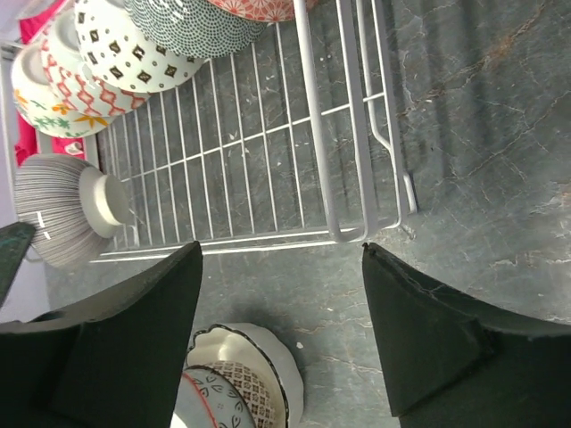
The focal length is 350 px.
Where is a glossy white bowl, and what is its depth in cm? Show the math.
Position in the image: (251, 345)
Edges: (203, 329), (303, 400)
Span in pixels = sqrt((303 - 203)^2 + (400 - 329)^2) = 123 px
True span ≈ 12.0 cm
Depth = focal length * true span / span in pixels = 350 * 12.0 / 123 = 34.1 cm
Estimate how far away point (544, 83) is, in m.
0.213
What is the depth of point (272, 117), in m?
0.338
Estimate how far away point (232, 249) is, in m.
0.379
